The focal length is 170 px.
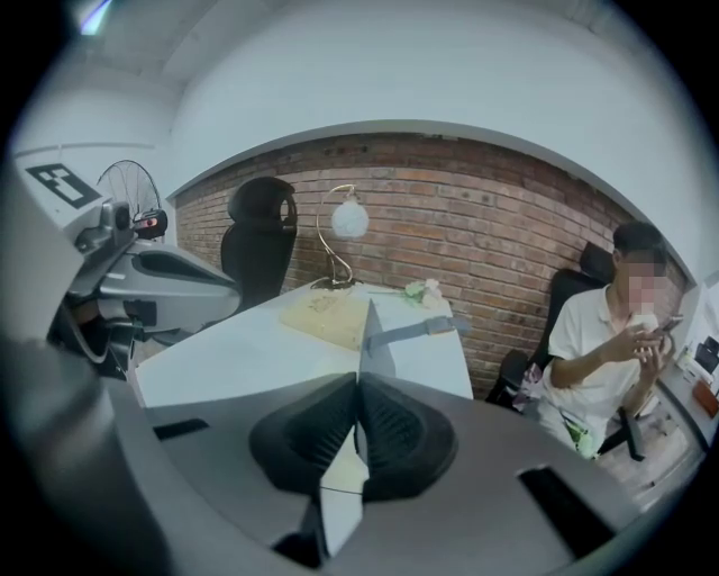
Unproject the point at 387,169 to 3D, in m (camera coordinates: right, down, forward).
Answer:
(0.108, -0.527, 0.650)

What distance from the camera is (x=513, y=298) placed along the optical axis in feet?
2.050

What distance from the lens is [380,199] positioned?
699mm

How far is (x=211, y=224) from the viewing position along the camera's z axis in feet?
3.673

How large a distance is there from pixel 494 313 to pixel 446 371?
0.574 meters

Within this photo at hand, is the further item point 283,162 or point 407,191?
point 283,162

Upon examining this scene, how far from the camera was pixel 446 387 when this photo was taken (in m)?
0.275

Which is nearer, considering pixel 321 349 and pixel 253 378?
pixel 253 378

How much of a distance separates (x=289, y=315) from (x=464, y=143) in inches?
36.11

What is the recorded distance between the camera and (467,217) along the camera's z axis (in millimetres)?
608

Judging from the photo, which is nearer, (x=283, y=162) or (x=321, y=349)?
(x=321, y=349)

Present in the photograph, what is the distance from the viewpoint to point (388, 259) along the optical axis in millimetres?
764

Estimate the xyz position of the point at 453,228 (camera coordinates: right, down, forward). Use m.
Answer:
(0.382, -0.253, 0.641)

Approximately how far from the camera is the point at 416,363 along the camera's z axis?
336mm

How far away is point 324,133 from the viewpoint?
0.589 m

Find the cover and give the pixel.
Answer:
(376, 338)

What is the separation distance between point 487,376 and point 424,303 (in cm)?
67.2

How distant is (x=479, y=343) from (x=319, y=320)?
79.8cm
